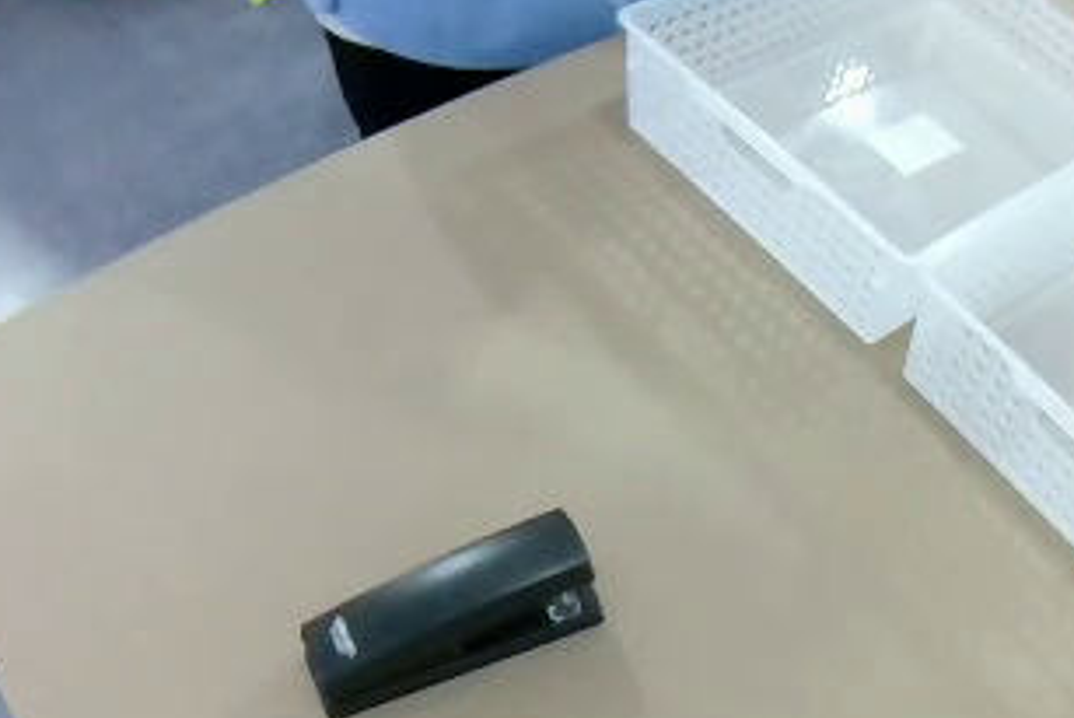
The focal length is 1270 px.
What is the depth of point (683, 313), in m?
0.616
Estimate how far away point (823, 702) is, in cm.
51.9
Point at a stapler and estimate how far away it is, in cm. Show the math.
Position in the image: (453, 611)
Endpoints: (310, 666), (589, 562)
Apparent size = sqrt((589 - 310)**2 + (666 - 562)**2) = 298 px
Real size ~ 11.4 cm
Distance from the camera = focal length * real size / apparent size = 1270 * 11.4 / 298 = 48.6 cm
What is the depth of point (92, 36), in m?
2.061
